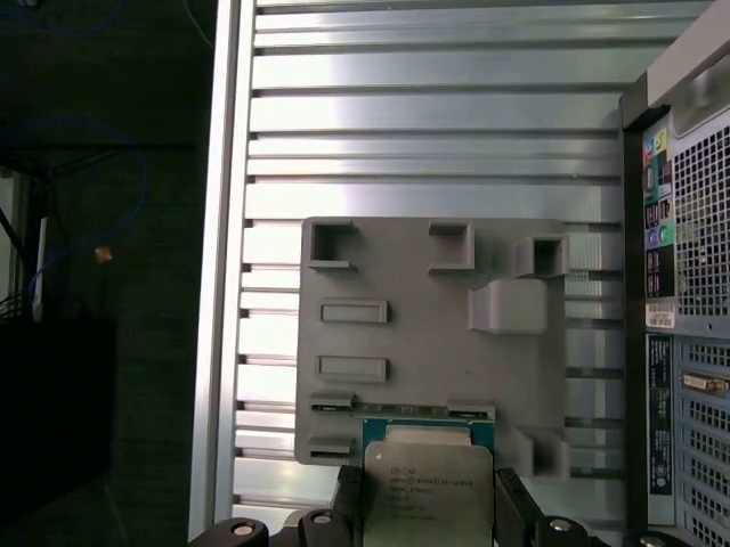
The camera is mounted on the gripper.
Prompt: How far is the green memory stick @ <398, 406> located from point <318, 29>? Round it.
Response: Approx. 34 cm.

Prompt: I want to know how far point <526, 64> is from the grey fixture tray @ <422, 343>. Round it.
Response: Approx. 25 cm.

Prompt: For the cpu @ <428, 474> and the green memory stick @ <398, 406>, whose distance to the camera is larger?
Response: The green memory stick.

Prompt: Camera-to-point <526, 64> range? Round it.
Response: Approx. 38 cm.

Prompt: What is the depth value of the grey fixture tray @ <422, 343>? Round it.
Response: Approx. 37 cm.

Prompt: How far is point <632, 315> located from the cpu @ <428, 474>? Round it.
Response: Approx. 28 cm.

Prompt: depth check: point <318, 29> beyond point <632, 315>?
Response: Yep.

